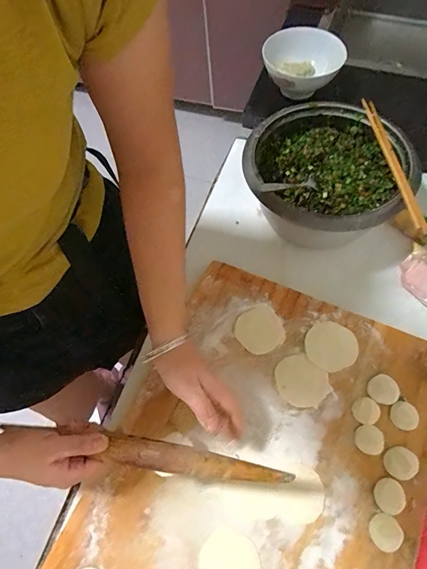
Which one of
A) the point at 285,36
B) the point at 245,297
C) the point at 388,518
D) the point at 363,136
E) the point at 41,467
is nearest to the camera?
the point at 41,467

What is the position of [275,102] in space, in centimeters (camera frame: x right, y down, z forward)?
(12.3, -36.3, 70.6)

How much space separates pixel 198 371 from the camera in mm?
381

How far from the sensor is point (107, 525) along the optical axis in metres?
0.422

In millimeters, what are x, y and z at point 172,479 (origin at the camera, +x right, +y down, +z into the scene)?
(-51, 240, 436)

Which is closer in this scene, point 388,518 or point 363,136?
point 388,518

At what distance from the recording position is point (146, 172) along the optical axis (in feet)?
1.189

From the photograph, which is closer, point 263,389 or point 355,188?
point 263,389

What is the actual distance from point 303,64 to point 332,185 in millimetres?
289

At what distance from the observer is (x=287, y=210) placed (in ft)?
1.654

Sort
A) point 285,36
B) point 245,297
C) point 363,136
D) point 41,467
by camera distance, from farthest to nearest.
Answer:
point 285,36, point 363,136, point 245,297, point 41,467

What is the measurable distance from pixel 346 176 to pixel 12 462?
0.585m

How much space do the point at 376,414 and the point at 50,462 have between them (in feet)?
1.262

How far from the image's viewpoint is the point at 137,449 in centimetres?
36.9

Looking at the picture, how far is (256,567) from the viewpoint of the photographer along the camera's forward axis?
393 mm

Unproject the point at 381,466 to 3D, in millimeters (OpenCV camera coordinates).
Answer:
(201, 218, 425)

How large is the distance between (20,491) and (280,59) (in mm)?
1451

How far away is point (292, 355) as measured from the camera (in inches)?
19.57

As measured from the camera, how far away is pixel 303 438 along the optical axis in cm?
45.0

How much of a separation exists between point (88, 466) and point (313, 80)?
0.716m

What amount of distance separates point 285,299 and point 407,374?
0.628ft

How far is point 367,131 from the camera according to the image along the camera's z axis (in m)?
0.600
